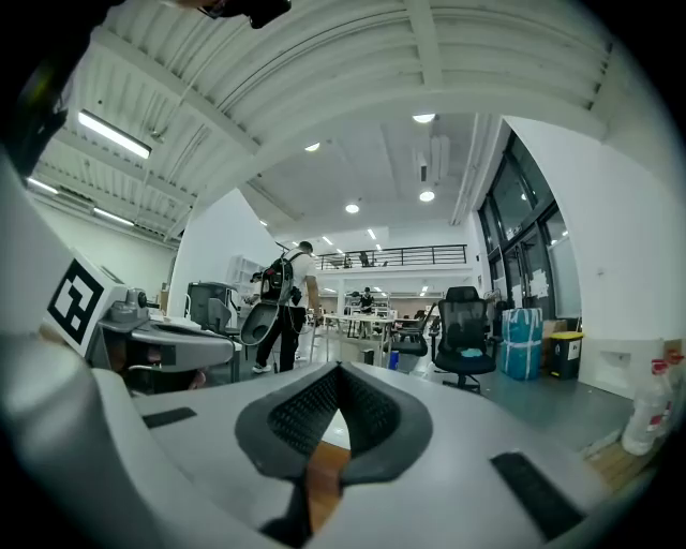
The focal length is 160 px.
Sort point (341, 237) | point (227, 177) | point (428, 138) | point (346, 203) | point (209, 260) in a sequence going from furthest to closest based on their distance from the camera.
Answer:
point (341, 237) > point (346, 203) > point (428, 138) > point (209, 260) > point (227, 177)

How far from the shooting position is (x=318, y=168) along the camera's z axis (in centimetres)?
475.3

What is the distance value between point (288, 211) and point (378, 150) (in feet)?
15.548

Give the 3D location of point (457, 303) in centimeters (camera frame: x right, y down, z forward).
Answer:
(120.2, 24.5, 148.3)

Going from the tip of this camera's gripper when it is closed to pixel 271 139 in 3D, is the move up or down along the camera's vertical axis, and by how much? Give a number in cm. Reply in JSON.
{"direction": "up", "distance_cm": 153.8}

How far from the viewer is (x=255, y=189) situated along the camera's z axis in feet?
18.032

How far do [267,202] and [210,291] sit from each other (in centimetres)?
602.7

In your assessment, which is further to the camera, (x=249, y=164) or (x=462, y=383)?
(x=249, y=164)

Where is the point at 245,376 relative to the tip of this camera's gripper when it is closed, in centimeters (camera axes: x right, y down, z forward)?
(-102.6, 97.7, 132.3)

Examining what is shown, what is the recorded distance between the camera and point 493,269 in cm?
375.6

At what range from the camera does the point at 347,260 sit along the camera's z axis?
7.115 meters

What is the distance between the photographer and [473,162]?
9.574 ft

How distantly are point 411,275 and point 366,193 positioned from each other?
354.5cm

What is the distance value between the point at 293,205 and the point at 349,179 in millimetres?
2869

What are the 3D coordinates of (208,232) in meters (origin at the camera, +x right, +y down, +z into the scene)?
(-2.539, -0.920, 2.479)

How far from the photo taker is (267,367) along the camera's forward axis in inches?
69.25

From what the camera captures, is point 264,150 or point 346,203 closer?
point 264,150

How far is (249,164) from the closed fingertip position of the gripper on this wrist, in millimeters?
2185

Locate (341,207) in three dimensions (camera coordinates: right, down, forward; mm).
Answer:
(-53, -3166, 6628)

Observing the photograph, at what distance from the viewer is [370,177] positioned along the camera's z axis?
4981mm

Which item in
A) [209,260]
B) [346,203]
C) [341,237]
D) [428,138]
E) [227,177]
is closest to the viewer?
[227,177]

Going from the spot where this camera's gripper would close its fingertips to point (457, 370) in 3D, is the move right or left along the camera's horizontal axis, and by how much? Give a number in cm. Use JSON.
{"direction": "right", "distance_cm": 85.9}

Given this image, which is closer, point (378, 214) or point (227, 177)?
point (227, 177)

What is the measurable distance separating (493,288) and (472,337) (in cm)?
400.9

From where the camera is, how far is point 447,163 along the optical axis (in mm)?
3535

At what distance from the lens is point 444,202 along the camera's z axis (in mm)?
5211

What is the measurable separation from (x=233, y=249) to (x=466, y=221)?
24.237 ft
